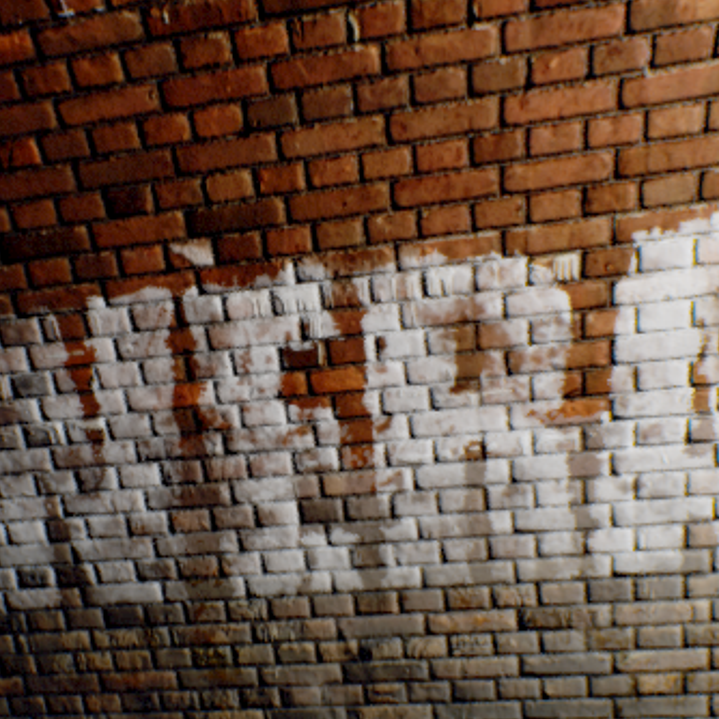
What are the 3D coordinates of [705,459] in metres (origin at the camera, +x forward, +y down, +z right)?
(2.38, 0.33, 1.07)

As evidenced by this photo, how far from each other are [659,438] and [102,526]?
1.90 m

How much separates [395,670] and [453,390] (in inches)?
42.1

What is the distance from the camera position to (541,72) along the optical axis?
2.01m

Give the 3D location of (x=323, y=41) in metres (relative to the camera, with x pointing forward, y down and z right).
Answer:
(1.91, -0.86, -0.11)

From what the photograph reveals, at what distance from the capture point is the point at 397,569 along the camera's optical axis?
2434 millimetres

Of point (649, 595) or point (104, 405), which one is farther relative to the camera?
point (649, 595)

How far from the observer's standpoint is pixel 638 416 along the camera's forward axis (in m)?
2.34

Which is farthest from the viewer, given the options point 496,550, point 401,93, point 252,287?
point 496,550

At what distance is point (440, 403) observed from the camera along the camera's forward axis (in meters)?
2.30

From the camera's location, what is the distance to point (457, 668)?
252 centimetres

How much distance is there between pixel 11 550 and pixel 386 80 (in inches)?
80.6

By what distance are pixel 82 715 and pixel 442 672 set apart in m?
1.41

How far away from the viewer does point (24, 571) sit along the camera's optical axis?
240cm

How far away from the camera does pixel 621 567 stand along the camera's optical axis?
2.45 metres

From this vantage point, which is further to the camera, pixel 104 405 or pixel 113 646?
pixel 113 646

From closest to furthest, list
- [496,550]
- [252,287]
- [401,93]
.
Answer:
[401,93], [252,287], [496,550]

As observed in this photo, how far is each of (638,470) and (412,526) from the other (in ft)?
2.43

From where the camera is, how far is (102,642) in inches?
97.1

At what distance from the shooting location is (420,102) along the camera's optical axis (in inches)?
79.4

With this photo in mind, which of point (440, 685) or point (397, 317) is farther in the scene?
point (440, 685)

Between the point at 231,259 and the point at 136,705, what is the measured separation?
1763 mm

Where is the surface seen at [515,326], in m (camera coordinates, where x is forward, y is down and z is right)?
(2.25, -0.10, 0.47)
